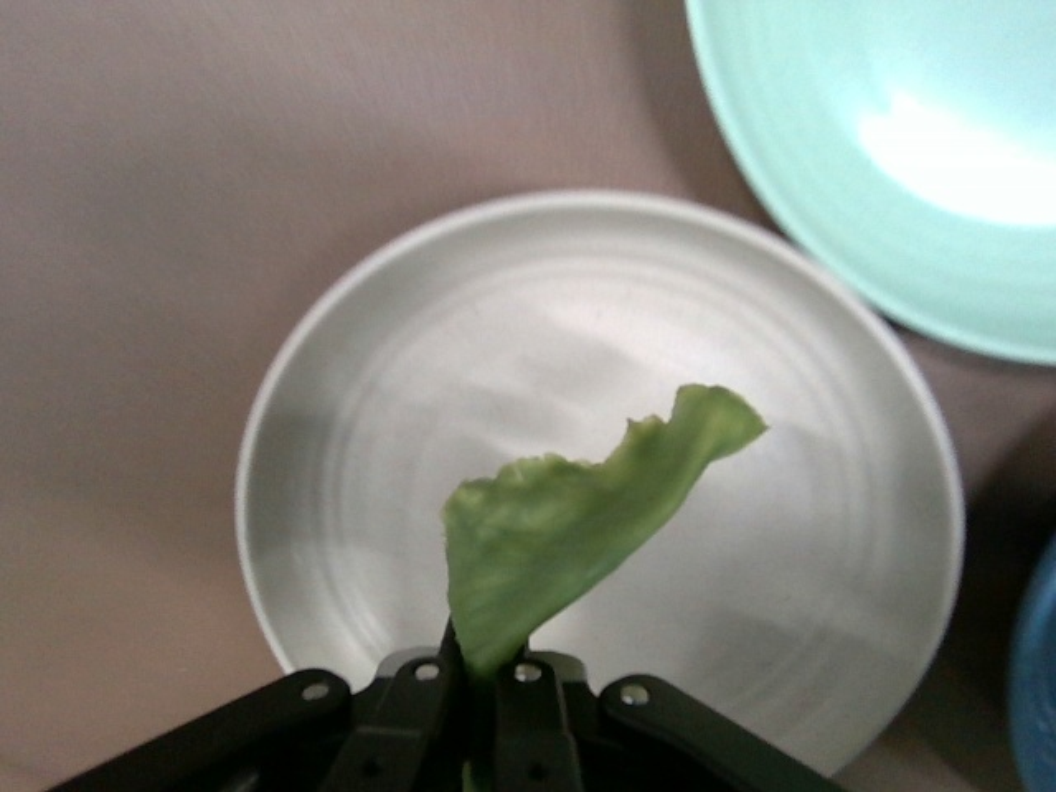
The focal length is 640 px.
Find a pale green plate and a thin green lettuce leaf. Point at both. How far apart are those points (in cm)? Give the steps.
Pale green plate: at (888, 127), depth ≈ 15.4 cm
Thin green lettuce leaf: at (537, 532), depth ≈ 12.1 cm
Offset across the image ≈ 12.5 cm
Depth offset = 15.4 - 12.1 = 3.3 cm
Total distance = sqrt(offset across the image^2 + depth offset^2) = sqrt(12.5^2 + 3.3^2) = 12.9 cm
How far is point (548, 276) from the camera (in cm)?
17.2
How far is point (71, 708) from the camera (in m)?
0.24
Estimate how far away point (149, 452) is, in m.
0.21
